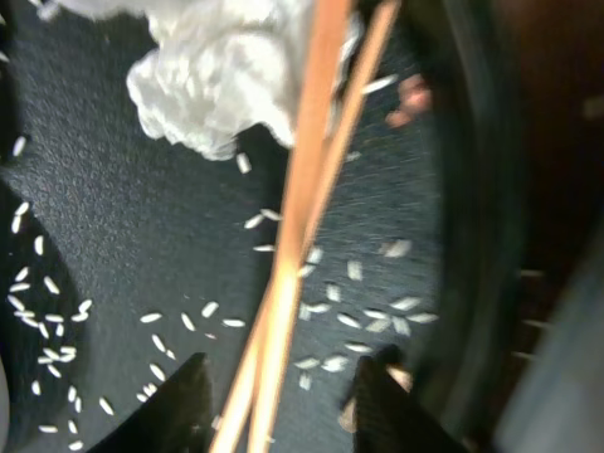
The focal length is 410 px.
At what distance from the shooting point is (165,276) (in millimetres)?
136

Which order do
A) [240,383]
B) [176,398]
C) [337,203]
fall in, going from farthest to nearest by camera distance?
1. [240,383]
2. [337,203]
3. [176,398]

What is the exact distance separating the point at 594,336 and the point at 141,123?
0.14m

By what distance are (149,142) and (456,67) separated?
89 millimetres

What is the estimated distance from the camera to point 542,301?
0.445ft

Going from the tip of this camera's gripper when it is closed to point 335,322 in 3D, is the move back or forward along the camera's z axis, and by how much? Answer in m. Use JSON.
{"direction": "forward", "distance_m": 0.047}

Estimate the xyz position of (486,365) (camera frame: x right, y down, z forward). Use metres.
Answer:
(0.059, 0.045, 0.135)

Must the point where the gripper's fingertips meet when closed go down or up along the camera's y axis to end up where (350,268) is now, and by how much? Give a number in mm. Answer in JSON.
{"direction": "up", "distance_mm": 21}

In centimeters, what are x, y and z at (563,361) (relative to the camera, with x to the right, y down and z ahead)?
(7.4, 3.8, 11.9)

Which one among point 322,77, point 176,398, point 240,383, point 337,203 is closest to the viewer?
point 176,398

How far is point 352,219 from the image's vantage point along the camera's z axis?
12.9cm

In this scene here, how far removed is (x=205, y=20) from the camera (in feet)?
0.34

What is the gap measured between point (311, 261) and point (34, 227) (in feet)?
0.30

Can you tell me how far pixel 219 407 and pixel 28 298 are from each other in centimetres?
8.0

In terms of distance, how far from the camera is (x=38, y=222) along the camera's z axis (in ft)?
0.42

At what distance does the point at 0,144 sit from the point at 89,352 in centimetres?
7.8

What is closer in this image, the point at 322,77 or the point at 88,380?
the point at 322,77

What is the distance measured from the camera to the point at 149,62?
10.8 centimetres

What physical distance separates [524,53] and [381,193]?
53 mm

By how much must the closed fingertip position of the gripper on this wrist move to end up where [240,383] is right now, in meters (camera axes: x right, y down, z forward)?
(-0.016, 0.023, 0.053)

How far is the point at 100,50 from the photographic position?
0.11m

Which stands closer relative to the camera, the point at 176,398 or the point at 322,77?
the point at 176,398

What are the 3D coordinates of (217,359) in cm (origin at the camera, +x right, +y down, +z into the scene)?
(-3.1, 4.8, 14.7)

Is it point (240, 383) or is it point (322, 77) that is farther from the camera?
point (240, 383)

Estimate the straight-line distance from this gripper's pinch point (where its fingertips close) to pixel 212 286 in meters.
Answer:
0.05

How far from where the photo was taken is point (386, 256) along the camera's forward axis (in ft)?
0.44

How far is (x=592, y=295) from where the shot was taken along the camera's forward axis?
0.12 meters
